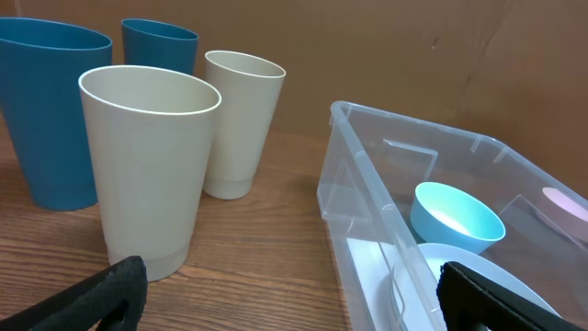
Scanning the camera image from right to left, does the blue cup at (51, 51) show up later than the gripper?
Answer:
Yes
After the wrist spins the camera 360 degrees about its viewing axis, where does the blue cup appear, right or left?
Answer:
Left
If you ran np.flipud on the photo, which side would the container at (392, 151) appear on, right or left?
Answer:
Right
